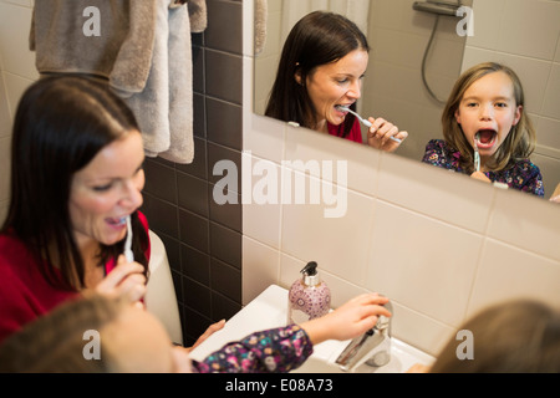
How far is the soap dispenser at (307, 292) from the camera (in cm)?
105.7
